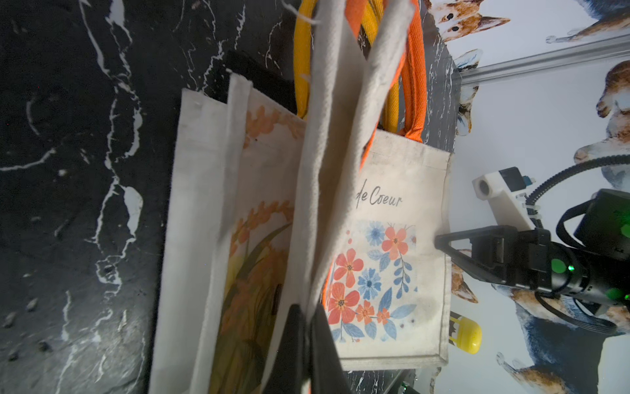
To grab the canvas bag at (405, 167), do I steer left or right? Confirmed: right.
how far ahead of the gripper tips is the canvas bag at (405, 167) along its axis The canvas bag at (405, 167) is 18.8 centimeters ahead.
